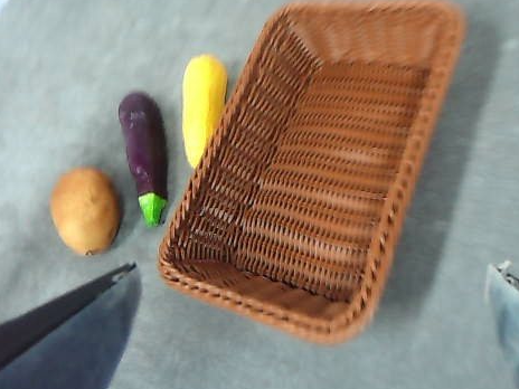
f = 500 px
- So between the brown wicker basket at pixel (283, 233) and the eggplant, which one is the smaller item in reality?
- The eggplant.
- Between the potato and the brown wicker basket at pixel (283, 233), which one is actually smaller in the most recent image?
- The potato.
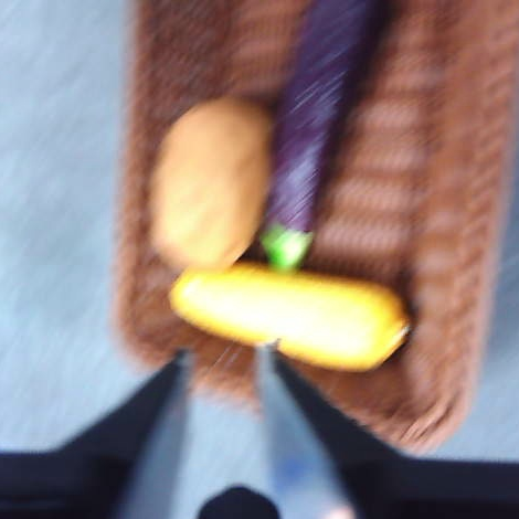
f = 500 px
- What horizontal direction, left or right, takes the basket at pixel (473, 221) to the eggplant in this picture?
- Left.
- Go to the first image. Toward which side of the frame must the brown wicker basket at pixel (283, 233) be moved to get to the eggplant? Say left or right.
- Left.
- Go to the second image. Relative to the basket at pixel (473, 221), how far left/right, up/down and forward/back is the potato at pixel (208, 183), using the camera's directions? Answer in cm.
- Left 11.2cm, then up 2.4cm, then forward 4.9cm.
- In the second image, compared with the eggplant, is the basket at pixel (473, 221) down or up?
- Down.
